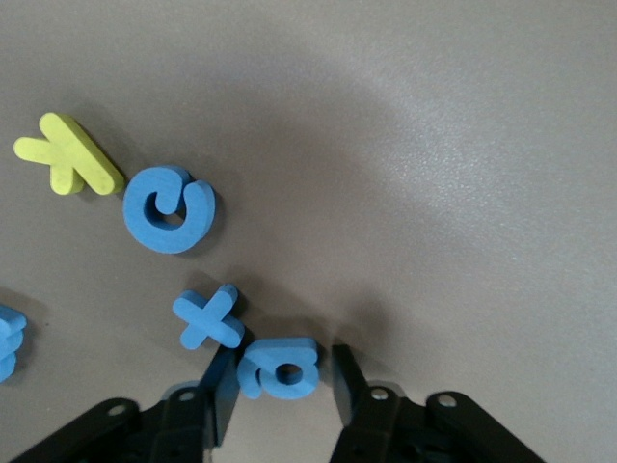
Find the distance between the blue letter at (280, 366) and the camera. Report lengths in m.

0.152

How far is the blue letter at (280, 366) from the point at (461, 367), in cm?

7.3

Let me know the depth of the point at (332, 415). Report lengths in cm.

15.8

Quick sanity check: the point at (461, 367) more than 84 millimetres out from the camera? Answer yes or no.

Yes.

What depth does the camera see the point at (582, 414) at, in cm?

15.2

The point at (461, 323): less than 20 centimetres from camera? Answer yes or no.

Yes.

